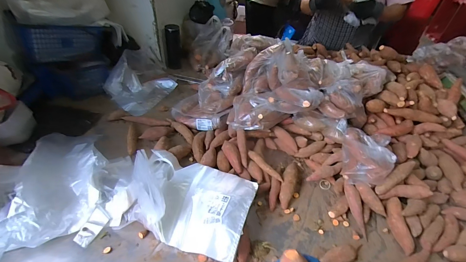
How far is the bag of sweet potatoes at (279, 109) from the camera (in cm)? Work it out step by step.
Endpoints: (234, 115), (323, 97)
Real size ≈ 28.1 cm
Apparent size = √((323 − 234)² + (115 − 97)²) = 91 px
Focal length ≈ 240 px
Distance from the camera = focal length × real size ÷ apparent size = 240 × 28.1 ÷ 91 = 74.1 cm
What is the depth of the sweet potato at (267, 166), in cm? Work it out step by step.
Endpoints: (248, 150), (282, 182)
Real size ≈ 13.4 cm
Apparent size = √((282 − 248)² + (182 − 150)²) = 47 px
Distance from the camera = focal length × real size ÷ apparent size = 240 × 13.4 ÷ 47 = 68.4 cm
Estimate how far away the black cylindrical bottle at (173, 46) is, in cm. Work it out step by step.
Endpoints: (171, 23), (174, 69)
Real size ≈ 20.9 cm
Apparent size = √((174 − 171)² + (69 − 23)²) = 46 px
Distance from the camera = focal length × real size ÷ apparent size = 240 × 20.9 ÷ 46 = 109.0 cm
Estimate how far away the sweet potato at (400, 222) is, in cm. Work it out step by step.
Endpoints: (389, 198), (408, 255)
Real size ≈ 15.3 cm
Apparent size = √((408 − 389)² + (255 − 198)²) = 60 px
Distance from the camera = focal length × real size ÷ apparent size = 240 × 15.3 ÷ 60 = 61.2 cm
